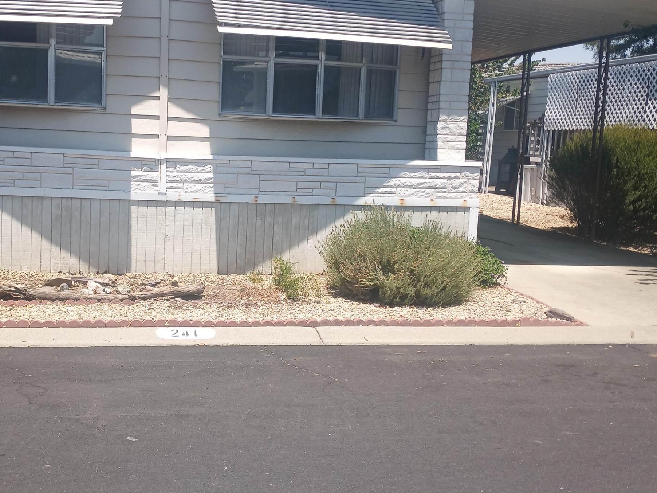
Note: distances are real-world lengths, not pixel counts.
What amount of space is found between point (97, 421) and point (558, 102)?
19.5 m

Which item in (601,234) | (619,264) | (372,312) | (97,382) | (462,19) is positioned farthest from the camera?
(601,234)

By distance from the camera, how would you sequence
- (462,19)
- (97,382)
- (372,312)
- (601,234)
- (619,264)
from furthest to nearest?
(601,234) → (619,264) → (462,19) → (372,312) → (97,382)

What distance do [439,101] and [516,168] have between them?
1047cm

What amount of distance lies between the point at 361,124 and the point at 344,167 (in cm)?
77

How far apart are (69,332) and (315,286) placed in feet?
9.97

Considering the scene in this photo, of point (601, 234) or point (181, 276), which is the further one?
point (601, 234)

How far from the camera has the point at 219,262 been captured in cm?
1011

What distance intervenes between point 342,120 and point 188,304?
3.32 metres

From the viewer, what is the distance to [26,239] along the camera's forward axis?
9505 mm

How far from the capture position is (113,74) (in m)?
9.70

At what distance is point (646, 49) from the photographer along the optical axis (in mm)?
30741

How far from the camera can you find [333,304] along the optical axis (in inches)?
356

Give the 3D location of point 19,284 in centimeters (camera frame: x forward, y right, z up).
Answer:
(878, -334, -42)

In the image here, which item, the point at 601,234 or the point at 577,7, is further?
the point at 601,234

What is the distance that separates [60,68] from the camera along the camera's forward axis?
31.3ft

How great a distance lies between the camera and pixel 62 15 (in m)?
8.82

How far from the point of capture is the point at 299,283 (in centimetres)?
938

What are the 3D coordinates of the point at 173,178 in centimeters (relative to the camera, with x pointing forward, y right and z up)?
(983, -185, 81)

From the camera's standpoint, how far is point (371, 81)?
1077 cm

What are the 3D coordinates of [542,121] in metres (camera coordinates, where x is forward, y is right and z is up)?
(23.37, 5.77, 3.42)

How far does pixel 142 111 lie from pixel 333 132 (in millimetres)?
2466

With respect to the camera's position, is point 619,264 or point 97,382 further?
point 619,264
